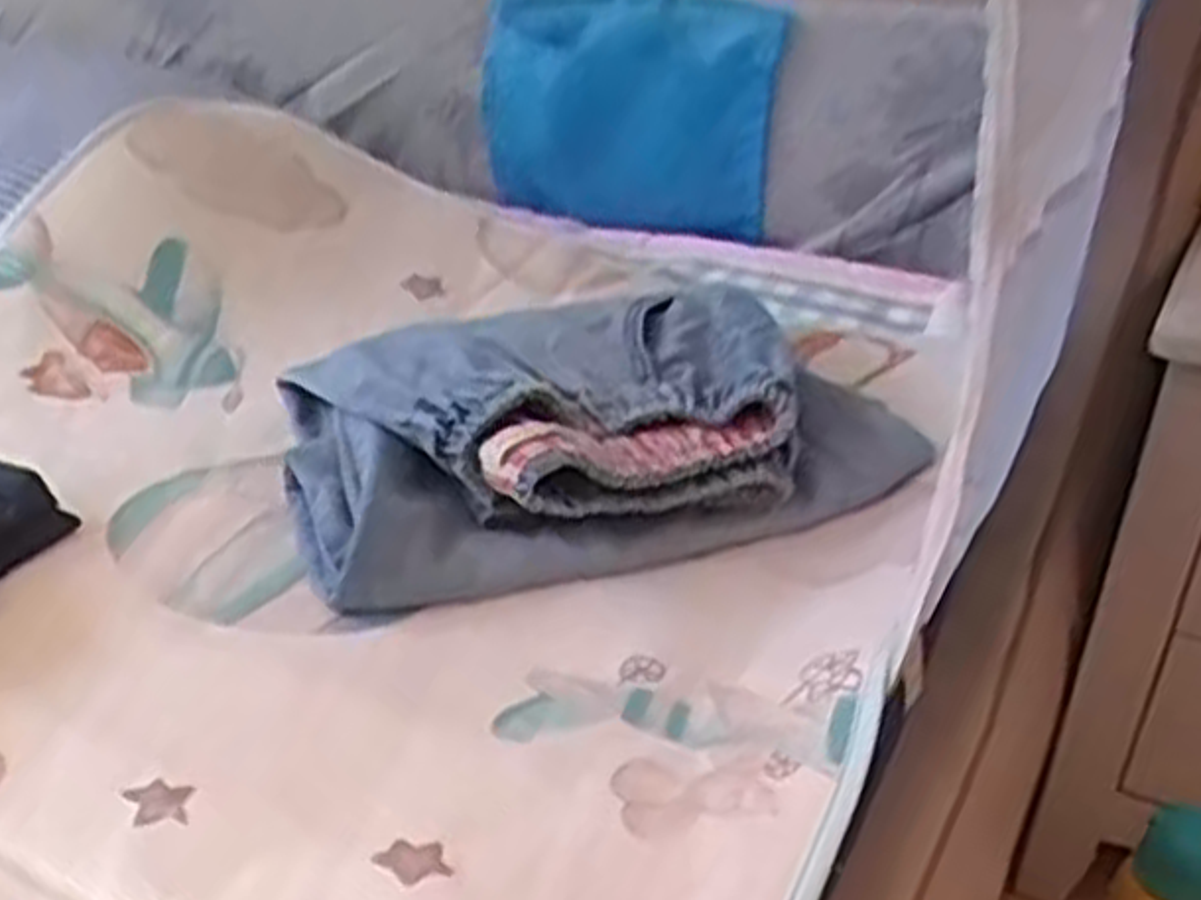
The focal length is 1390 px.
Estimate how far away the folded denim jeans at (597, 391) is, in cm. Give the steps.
Edges: (298, 540), (917, 428)
Physical size: about 33.3 cm
Apparent size = sqrt((917 - 298)^2 + (540 - 428)^2) = 629 px
Depth = focal length * physical size / apparent size = 1390 * 33.3 / 629 = 73.6 cm
